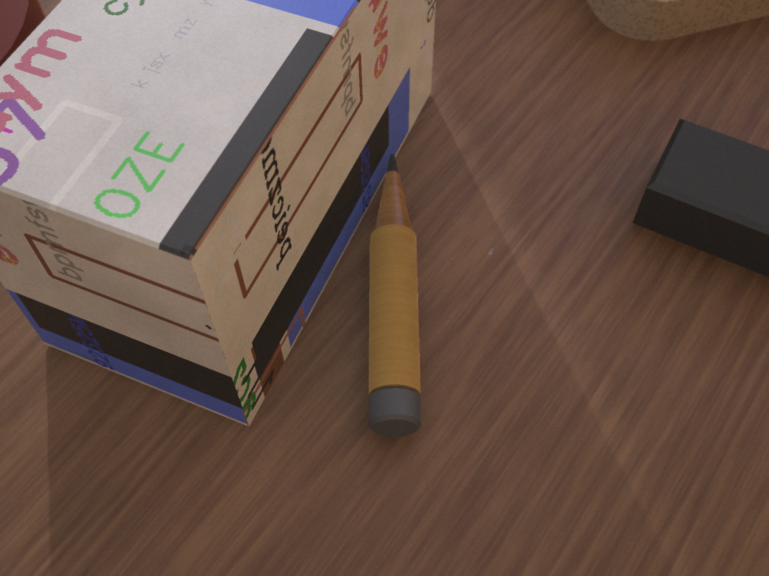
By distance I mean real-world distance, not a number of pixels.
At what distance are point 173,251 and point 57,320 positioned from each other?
0.236 ft

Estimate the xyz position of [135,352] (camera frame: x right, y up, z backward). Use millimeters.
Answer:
(-60, -16, -209)

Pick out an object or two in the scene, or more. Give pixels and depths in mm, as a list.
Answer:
- marker (393, 317): 223 mm

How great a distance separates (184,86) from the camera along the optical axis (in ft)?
0.587

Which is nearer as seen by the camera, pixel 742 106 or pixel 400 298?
pixel 400 298

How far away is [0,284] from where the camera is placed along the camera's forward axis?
24.5 centimetres

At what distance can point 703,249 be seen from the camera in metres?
0.247

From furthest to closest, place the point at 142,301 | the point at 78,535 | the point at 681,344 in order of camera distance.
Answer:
the point at 681,344
the point at 78,535
the point at 142,301

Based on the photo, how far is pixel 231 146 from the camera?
170 mm

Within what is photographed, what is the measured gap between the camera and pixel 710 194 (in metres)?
0.236

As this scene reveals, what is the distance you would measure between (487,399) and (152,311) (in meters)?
0.089

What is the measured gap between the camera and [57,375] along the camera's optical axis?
0.753 feet

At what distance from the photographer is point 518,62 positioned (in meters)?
0.291

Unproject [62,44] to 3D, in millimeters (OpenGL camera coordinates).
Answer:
(-69, 52, -186)

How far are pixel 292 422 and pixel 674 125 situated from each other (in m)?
0.154

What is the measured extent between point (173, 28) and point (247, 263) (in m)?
0.054

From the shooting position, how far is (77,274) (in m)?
0.184

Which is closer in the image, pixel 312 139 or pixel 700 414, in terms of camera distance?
pixel 312 139
